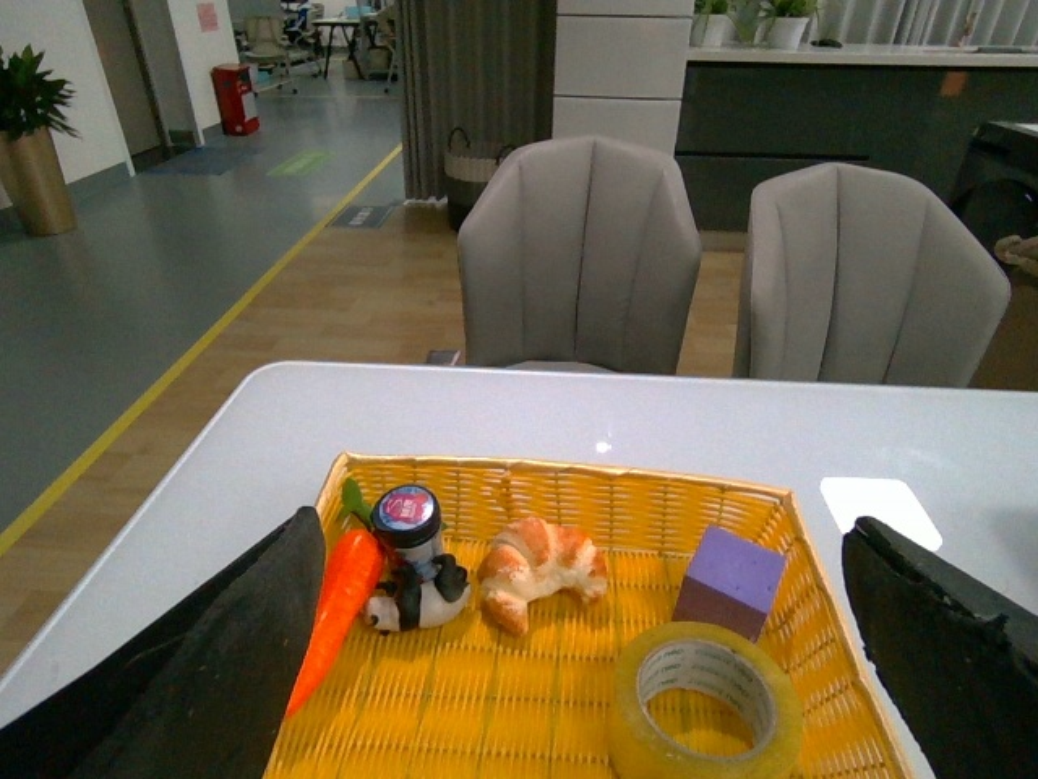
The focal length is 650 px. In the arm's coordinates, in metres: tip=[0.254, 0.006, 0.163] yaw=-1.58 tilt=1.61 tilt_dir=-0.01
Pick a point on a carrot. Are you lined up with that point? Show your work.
Carrot: at (334, 607)
Spot straight below the gripper: below the image
Error right in the image ≈ -0.123 m
Error up in the image ≈ 0.237 m
Image right, in the arm's axes = (cos(yaw), sin(yaw)) = (cos(-1.58), sin(-1.58)) = (-0.009, -1.000)
Image up, in the arm's axes = (-sin(yaw), cos(yaw)) = (1.000, -0.009)
Move = error right × image right + error up × image up = -0.123 × (-0.009, -1.000) + 0.237 × (1.000, -0.009) = (0.238, 0.121) m
Target = tip + move = (0.254, 0.006) + (0.238, 0.121) = (0.492, 0.127) m
Distance to move = √(0.238² + 0.121²) = 0.267 m
Lined up (within 0.02 m)? 0.267 ≥ 0.02, so no
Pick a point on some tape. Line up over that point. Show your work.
Tape: at (703, 706)
Spot straight below the gripper: below the image
Error right in the image ≈ 0.124 m
Error up in the image ≈ 0.203 m
Image right, in the arm's axes = (cos(yaw), sin(yaw)) = (cos(-1.58), sin(-1.58)) = (-0.009, -1.000)
Image up, in the arm's axes = (-sin(yaw), cos(yaw)) = (1.000, -0.009)
Move = error right × image right + error up × image up = 0.124 × (-0.009, -1.000) + 0.203 × (1.000, -0.009) = (0.202, -0.126) m
Target = tip + move = (0.254, 0.006) + (0.202, -0.126) = (0.456, -0.120) m
Distance to move = √(0.202² + (-0.126)²) = 0.238 m
Lined up before the move (within 0.02 m)? 0.238 ≥ 0.02, so no
